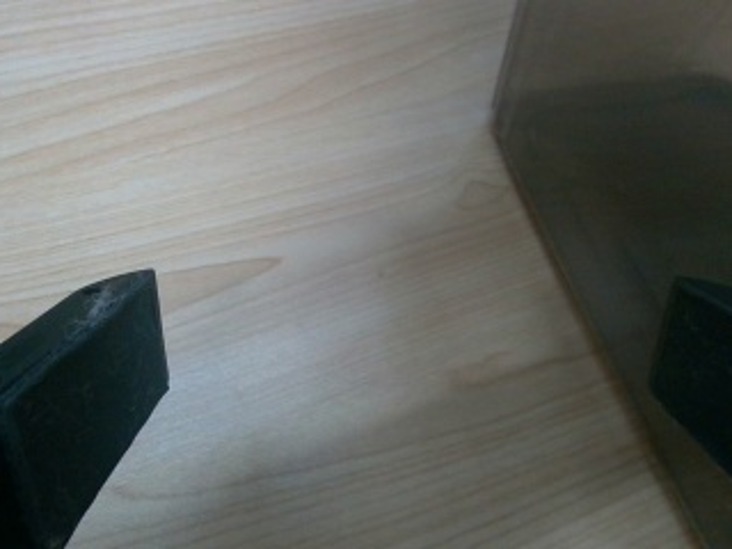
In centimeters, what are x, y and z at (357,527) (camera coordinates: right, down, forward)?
(-0.2, 6.2, 12.1)

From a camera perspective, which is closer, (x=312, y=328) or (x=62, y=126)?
(x=312, y=328)

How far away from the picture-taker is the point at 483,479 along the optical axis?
12.9 centimetres

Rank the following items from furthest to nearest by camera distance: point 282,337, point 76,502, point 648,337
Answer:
1. point 282,337
2. point 648,337
3. point 76,502

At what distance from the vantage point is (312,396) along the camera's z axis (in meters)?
0.14

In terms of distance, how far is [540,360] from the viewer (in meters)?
0.15

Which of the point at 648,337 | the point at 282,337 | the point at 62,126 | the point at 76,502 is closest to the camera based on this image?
the point at 76,502

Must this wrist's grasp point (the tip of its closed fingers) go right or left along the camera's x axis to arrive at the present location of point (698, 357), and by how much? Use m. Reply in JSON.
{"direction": "right", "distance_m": 0.043}

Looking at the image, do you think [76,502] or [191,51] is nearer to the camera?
[76,502]

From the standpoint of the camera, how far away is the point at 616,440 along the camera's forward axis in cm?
13.6

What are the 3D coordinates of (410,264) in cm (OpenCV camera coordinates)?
(1.4, -0.3, 15.8)

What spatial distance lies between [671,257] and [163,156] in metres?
0.15

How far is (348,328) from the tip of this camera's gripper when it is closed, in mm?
36

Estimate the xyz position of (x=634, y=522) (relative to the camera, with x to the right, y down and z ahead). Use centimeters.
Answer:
(6.9, 6.4, 12.7)

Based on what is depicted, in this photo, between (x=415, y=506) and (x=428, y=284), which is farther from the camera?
(x=428, y=284)

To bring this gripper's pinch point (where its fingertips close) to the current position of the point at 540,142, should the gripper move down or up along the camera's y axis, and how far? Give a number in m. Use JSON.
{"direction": "up", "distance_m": 0.049}

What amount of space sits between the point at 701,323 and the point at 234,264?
12.1 centimetres

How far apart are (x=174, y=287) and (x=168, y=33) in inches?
4.69

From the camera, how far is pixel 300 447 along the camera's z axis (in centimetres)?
12.9

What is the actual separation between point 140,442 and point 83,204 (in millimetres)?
81

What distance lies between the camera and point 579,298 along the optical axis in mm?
156

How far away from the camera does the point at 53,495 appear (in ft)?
0.21

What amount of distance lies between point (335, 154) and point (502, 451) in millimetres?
112

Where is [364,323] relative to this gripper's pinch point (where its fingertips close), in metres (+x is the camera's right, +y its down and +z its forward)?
(-0.009, 0.007, 0.034)

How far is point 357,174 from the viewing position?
174 mm

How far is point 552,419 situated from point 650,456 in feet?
0.09

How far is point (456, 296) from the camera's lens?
0.15 metres
